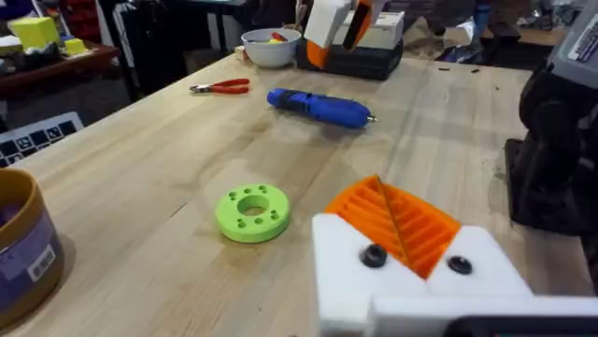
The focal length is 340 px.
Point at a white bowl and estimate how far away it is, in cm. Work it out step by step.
Position in the image: (273, 55)
Edge pixels: (245, 47), (295, 47)
Size in the image = 295 - 245 = 50 px
True size: about 12.5 cm
Distance = focal length * true size / size in the image = 340 * 12.5 / 50 = 85.0 cm
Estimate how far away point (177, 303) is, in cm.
32.6
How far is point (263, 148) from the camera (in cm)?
55.4
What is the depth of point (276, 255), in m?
0.372
